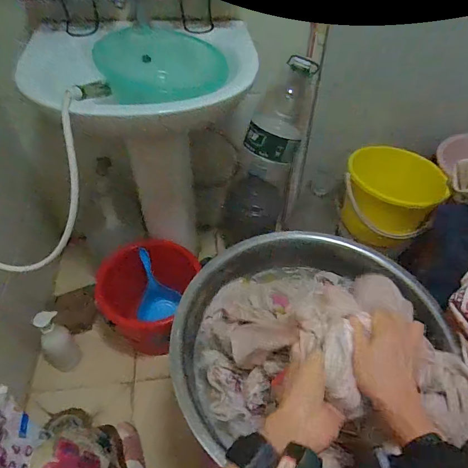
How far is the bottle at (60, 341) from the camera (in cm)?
101.4
